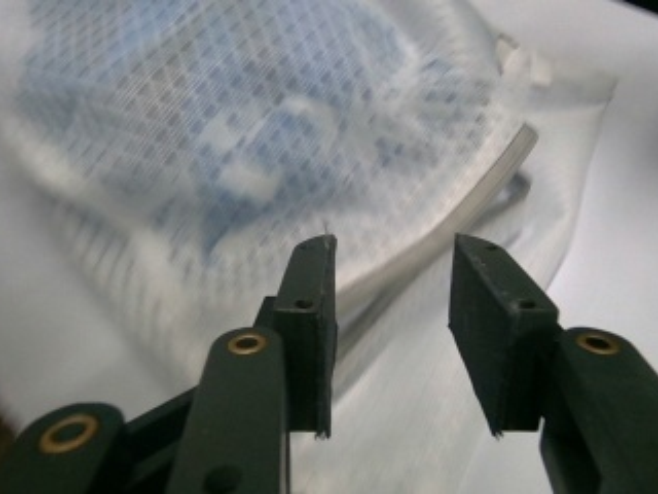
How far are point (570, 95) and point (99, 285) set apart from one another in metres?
0.264

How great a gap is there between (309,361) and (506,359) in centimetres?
3.3

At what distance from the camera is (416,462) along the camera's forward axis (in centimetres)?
13.8

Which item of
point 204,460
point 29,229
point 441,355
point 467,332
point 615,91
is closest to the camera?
point 204,460

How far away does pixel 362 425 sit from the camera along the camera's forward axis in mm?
144

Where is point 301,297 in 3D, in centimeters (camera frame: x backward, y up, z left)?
(-7.8, -0.9, 0.5)

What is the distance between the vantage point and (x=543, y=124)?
9.39 inches

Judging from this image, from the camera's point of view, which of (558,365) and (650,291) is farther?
(650,291)

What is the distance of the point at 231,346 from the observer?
7.0 centimetres

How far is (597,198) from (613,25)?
18.2 centimetres

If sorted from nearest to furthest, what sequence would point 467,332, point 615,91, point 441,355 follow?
point 467,332 → point 441,355 → point 615,91

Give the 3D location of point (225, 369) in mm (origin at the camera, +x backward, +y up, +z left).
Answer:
(-64, -17, 15)

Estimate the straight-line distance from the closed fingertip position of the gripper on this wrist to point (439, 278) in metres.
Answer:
0.070

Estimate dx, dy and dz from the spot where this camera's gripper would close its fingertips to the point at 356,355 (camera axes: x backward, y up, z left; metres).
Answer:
(-0.044, -0.030, 0.005)

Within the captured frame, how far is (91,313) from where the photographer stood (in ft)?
0.529

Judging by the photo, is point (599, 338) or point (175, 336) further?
point (175, 336)

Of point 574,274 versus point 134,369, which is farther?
point 574,274

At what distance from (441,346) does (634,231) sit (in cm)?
11.6

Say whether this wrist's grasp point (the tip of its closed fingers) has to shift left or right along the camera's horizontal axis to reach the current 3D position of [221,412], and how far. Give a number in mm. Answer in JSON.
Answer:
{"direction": "left", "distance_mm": 28}

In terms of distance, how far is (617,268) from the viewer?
0.187 meters

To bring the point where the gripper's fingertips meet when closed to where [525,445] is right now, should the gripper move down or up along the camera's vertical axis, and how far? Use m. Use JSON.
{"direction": "down", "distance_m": 0.058}

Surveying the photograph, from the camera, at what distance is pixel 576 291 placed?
0.591 ft

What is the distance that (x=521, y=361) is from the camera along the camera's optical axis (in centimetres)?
7.2

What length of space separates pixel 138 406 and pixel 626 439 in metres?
0.137

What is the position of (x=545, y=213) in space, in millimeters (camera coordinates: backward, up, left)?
(-201, 16, -100)

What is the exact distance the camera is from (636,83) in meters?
0.266

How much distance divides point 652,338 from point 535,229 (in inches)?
2.45
